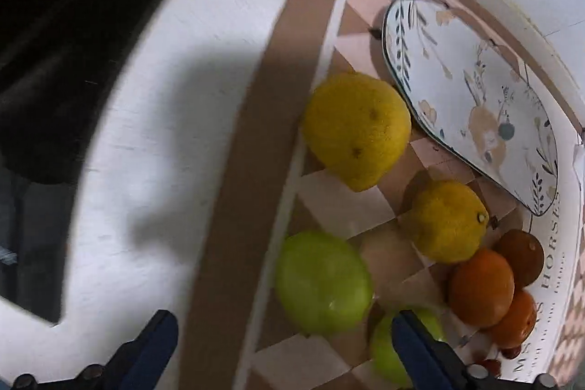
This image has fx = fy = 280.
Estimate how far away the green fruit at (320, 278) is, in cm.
17.2
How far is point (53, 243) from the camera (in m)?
0.14
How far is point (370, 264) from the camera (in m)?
0.19
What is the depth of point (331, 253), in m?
0.16
